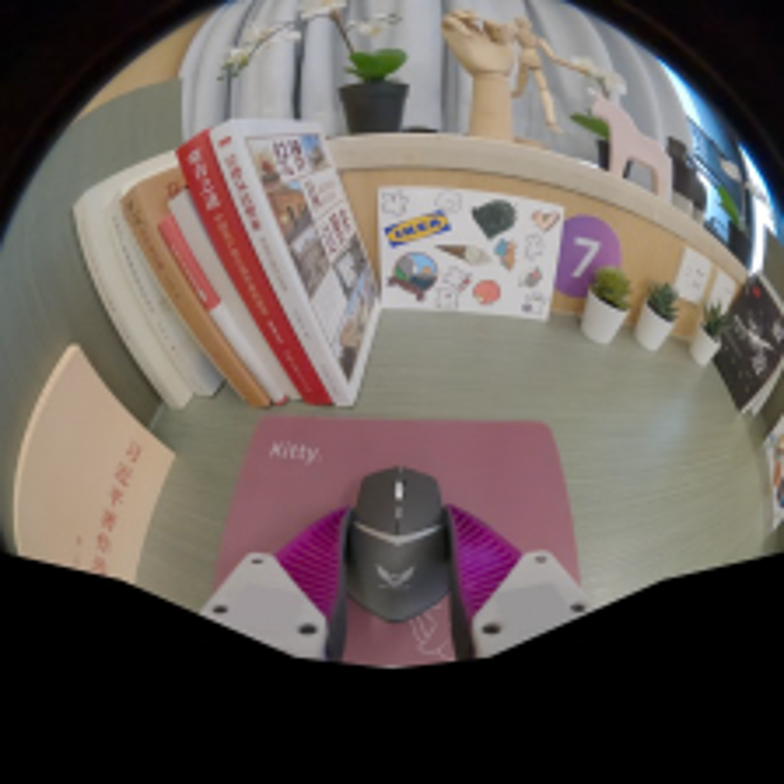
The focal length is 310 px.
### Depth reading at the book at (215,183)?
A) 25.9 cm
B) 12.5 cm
B) 12.5 cm

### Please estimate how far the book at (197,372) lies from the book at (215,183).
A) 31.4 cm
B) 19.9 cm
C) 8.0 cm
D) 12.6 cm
B) 19.9 cm

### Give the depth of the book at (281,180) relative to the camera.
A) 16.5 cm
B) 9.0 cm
A) 16.5 cm

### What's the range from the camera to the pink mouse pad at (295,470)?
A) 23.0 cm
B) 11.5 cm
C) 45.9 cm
A) 23.0 cm

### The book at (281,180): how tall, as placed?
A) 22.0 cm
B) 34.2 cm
A) 22.0 cm

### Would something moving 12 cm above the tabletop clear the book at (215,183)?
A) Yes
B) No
B) No

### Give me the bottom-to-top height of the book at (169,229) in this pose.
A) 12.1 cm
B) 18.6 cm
B) 18.6 cm

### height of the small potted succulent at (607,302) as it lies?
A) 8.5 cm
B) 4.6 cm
A) 8.5 cm

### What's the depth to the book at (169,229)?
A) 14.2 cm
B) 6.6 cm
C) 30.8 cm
A) 14.2 cm

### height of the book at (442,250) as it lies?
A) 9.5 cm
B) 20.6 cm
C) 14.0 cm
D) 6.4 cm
C) 14.0 cm

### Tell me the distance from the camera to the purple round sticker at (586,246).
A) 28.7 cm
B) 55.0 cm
A) 28.7 cm

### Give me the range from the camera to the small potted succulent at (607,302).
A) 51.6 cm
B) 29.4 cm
B) 29.4 cm

